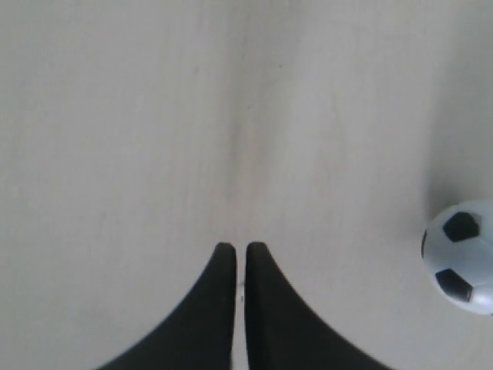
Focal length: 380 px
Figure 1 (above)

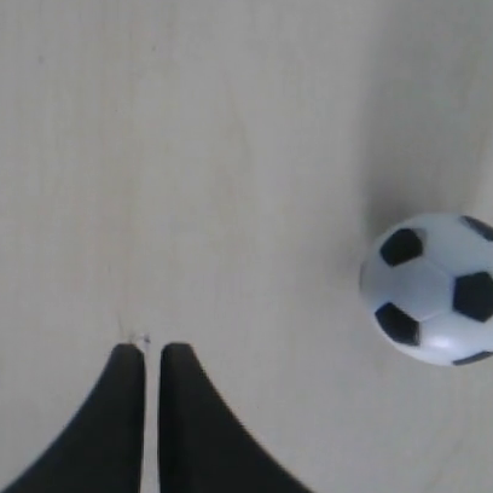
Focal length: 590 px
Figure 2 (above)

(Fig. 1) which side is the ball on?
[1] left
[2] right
2
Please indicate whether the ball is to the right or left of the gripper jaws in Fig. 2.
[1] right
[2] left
1
